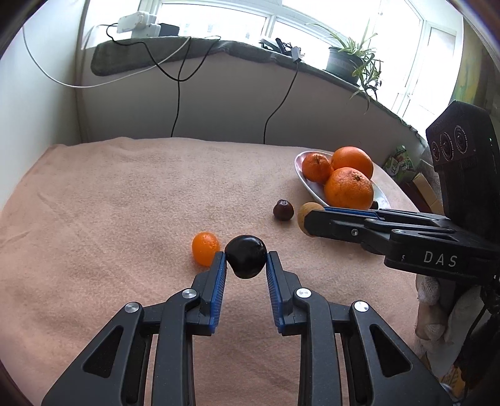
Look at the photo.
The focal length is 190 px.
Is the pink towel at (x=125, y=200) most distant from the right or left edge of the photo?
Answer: right
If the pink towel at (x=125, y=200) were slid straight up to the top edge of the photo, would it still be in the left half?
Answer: yes
